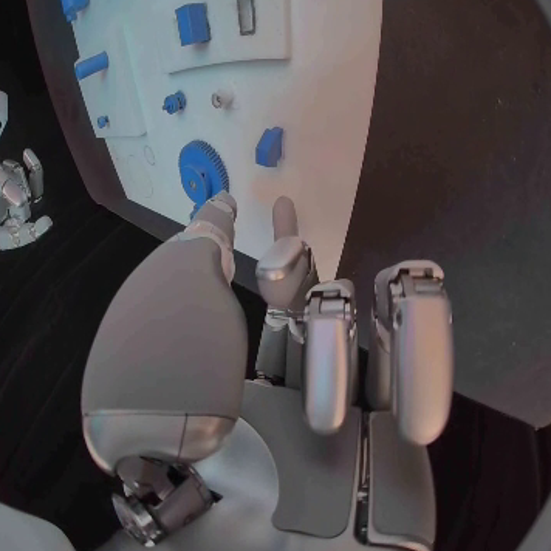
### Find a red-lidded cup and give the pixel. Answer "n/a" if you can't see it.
n/a

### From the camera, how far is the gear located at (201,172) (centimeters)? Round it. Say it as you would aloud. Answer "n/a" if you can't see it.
eighteen centimetres

